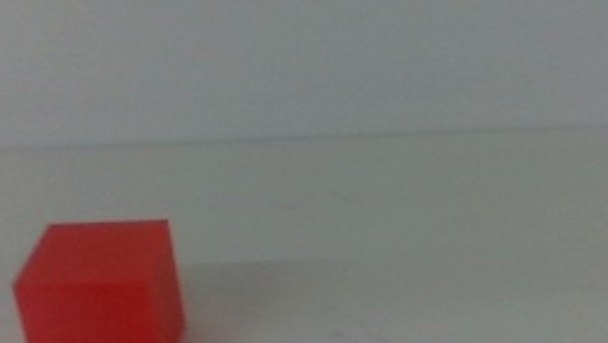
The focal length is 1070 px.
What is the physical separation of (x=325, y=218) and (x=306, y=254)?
0.037m

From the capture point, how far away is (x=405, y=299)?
47.6cm

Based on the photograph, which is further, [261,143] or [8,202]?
[261,143]

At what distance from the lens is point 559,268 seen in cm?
49.3

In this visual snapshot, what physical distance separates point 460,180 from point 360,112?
9.1 cm

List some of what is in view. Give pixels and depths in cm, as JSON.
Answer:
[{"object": "red cube", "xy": [98, 301], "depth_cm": 41.6}]

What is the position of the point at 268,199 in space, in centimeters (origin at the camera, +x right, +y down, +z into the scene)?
(-1.9, 1.5, 56.8)

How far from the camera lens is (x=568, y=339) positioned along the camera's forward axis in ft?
1.451

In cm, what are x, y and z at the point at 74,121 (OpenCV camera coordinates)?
(-13.9, -3.0, 66.1)

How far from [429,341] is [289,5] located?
0.249 meters

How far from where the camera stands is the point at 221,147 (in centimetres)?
63.7

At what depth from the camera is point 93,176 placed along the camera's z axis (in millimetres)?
607

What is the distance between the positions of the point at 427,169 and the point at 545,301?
0.480 ft

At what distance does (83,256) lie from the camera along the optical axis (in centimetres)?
43.0

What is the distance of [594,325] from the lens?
0.450 m

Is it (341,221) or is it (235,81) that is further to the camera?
(235,81)

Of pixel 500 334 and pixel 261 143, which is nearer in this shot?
pixel 500 334

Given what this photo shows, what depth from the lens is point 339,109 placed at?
0.647 m
